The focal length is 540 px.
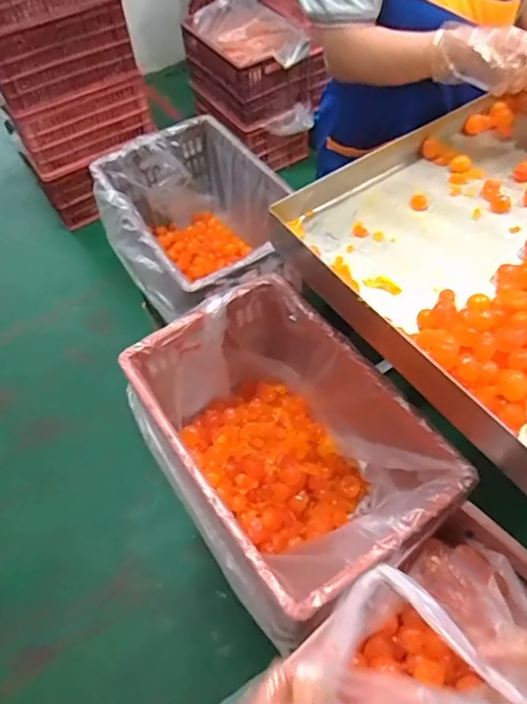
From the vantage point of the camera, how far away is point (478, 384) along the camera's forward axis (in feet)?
2.076

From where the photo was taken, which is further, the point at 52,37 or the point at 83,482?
the point at 83,482

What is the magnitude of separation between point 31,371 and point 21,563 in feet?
2.052

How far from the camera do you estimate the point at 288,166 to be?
88.86 inches

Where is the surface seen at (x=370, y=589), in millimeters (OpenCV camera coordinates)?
(125, 277, 630)

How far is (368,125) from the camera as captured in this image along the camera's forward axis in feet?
3.448

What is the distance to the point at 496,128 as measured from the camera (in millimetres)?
948

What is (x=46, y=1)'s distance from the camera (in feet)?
5.037

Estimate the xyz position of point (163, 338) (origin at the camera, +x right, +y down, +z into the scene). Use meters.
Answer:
(-0.160, -0.021, 0.862)

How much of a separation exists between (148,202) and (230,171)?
8.27 inches

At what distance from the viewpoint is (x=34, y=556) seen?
1753mm

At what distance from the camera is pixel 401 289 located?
29.90 inches

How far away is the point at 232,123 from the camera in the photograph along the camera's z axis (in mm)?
2148

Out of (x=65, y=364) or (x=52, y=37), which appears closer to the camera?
(x=52, y=37)

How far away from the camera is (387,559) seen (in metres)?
0.653

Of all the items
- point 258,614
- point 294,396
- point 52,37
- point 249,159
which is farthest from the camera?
point 52,37

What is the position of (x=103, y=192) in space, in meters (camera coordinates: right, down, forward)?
(-0.332, -0.331, 1.124)

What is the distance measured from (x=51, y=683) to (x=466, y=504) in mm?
1478

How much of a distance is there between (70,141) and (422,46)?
55.62 inches

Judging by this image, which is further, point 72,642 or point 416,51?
point 72,642

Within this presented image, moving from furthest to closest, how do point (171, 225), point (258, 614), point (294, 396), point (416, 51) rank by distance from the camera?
point (171, 225)
point (294, 396)
point (416, 51)
point (258, 614)

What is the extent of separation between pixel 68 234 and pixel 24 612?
1.305 meters

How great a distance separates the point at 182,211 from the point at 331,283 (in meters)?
0.693
